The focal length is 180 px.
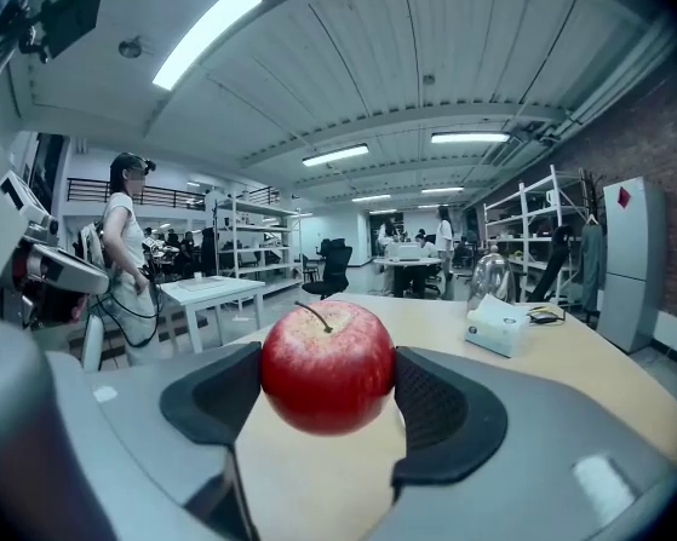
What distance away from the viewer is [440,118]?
180.1 centimetres

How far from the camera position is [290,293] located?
380.4cm

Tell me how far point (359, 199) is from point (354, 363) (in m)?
5.512

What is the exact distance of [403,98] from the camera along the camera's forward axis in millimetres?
1711

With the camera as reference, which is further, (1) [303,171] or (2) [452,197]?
(2) [452,197]

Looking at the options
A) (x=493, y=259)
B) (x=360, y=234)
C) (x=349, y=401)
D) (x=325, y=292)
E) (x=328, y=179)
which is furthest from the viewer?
(x=360, y=234)

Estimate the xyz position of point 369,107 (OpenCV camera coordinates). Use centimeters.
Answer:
(45.2, -217.6, 191.3)

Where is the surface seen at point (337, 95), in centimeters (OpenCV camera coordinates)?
(1.2, -213.4, 167.8)

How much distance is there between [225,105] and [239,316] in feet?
9.652

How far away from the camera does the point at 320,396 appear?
0.071 meters

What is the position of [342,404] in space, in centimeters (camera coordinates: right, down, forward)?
(0.2, 5.9, 7.2)

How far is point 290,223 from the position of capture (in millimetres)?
4427

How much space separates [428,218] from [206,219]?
889.9 cm

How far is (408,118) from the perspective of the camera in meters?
1.926

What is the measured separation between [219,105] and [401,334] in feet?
9.685

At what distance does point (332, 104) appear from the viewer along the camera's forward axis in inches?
72.80

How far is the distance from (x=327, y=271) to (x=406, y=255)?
117.9 cm

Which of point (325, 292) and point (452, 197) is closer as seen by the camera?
point (325, 292)

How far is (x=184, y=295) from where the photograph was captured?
34.38 inches

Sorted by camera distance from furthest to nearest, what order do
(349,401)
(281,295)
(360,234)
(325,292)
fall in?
(360,234), (281,295), (325,292), (349,401)

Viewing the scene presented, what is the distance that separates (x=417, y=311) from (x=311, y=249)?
5.339m

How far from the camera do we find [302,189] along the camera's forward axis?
4.755m

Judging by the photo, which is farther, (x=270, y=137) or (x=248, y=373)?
(x=270, y=137)
